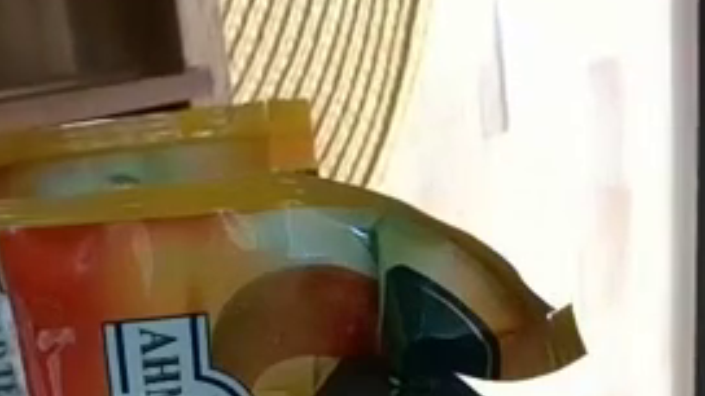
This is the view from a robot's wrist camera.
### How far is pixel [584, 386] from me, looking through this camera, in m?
I'd estimate 0.32 m.

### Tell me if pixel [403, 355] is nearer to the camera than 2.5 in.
no

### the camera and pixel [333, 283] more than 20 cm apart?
no

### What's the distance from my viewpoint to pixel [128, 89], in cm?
Around 13 cm.

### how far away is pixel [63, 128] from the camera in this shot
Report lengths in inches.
Estimated at 5 in.

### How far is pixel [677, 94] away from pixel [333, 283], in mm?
That's roughly 277 mm.

